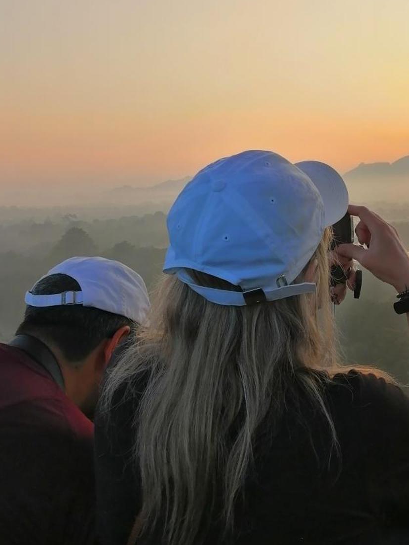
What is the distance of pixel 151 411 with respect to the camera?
956 millimetres

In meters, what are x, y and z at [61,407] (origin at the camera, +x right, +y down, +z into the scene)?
(-0.27, 0.25, 1.29)

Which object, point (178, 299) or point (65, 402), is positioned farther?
point (65, 402)

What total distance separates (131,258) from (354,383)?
355 centimetres

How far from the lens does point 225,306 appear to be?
3.05ft

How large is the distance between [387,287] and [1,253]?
4.92 meters

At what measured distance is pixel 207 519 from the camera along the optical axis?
91cm

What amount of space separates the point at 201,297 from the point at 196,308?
0.02 m

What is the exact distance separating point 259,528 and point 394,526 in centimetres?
58

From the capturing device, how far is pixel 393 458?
2.96 ft

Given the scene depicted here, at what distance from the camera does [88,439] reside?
4.13 feet

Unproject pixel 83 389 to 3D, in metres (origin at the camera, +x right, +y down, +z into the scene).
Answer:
(-0.27, 0.26, 1.52)

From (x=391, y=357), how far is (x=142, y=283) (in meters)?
1.93

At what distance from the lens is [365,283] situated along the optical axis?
1618 millimetres

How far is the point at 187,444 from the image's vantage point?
2.97 ft

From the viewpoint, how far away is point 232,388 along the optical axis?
910 mm

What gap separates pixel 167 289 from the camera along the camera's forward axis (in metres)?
1.02

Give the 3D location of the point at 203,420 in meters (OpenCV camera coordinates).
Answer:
(0.00, 0.20, 0.91)

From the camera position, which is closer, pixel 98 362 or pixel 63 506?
pixel 63 506

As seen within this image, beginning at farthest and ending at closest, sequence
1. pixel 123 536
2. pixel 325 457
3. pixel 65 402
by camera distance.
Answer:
pixel 65 402 → pixel 123 536 → pixel 325 457

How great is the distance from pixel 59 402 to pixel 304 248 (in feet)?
2.04

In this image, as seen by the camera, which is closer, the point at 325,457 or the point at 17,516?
the point at 325,457

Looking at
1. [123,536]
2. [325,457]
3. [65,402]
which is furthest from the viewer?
[65,402]
